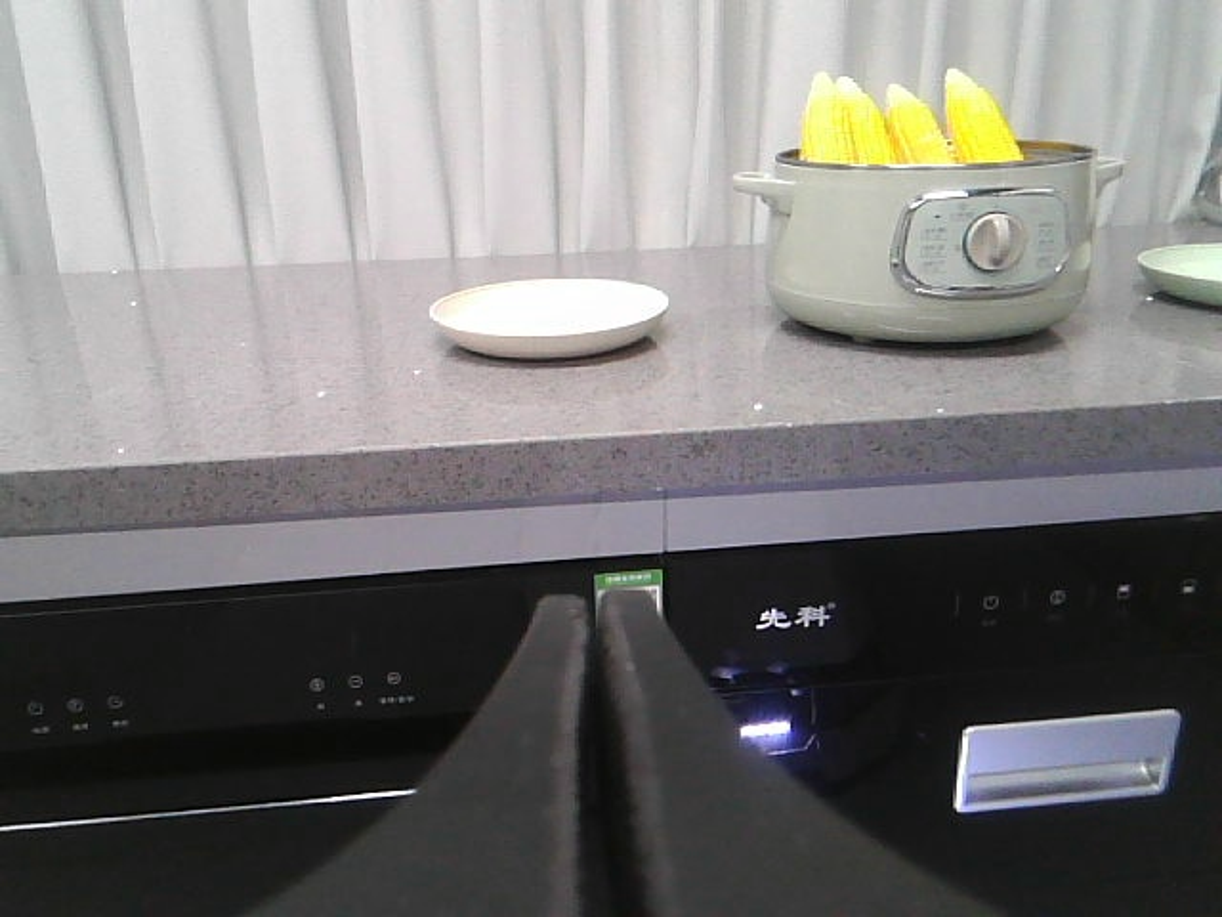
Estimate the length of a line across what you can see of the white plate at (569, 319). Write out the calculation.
Real size ≈ 18.9 cm
Endpoints: (432, 319), (659, 319)
Size in pixels = 659 - 432 = 227 px
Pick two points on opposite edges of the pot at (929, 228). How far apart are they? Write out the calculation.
Real size ≈ 12.3 cm
Endpoints: (927, 167), (934, 340)
Size in pixels = sqrt((934 - 927)^2 + (340 - 167)^2) = 173 px
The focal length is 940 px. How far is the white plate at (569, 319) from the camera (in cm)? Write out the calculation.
Distance = focal length * real size / size in pixels = 940 * 18.9 / 227 = 78.3 cm
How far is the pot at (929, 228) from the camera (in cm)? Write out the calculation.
Distance = focal length * real size / size in pixels = 940 * 12.3 / 173 = 66.8 cm
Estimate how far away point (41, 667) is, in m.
0.60
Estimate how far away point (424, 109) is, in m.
1.12
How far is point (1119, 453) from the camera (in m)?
0.60
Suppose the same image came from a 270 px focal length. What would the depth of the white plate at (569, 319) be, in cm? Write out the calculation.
Distance = focal length * real size / size in pixels = 270 * 18.9 / 227 = 22.5 cm
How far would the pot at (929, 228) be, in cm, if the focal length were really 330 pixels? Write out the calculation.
Distance = focal length * real size / size in pixels = 330 * 12.3 / 173 = 23.5 cm
